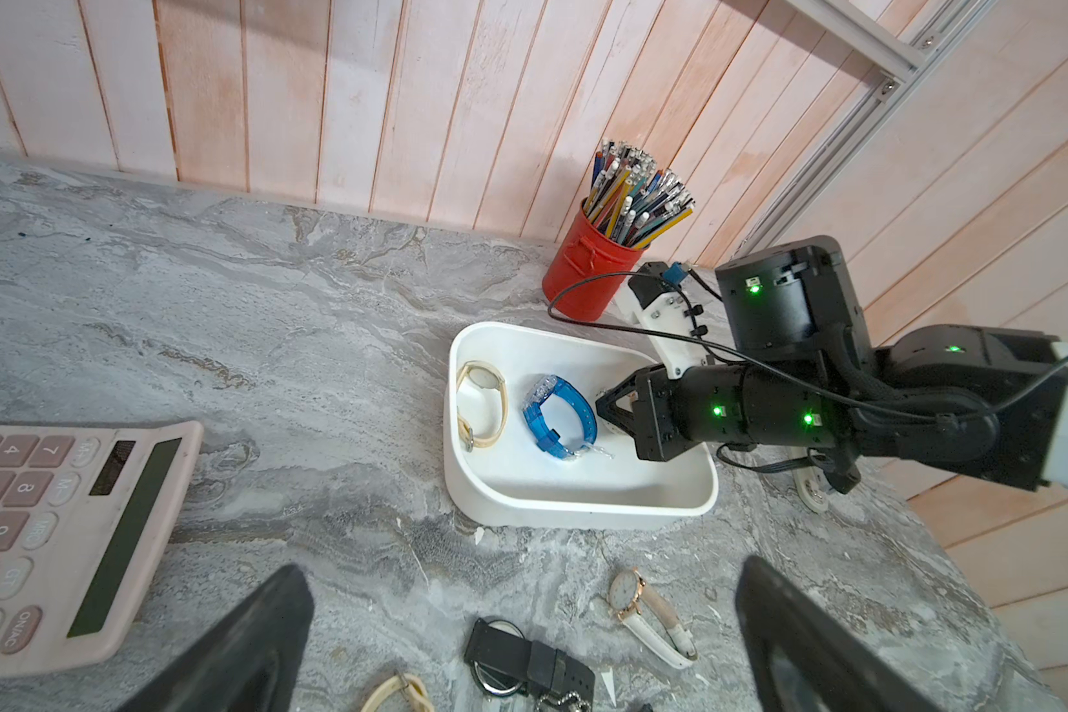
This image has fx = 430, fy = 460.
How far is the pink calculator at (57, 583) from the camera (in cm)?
22.7
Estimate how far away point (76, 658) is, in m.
0.20
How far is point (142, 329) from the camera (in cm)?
33.8
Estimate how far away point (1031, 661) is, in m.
0.52
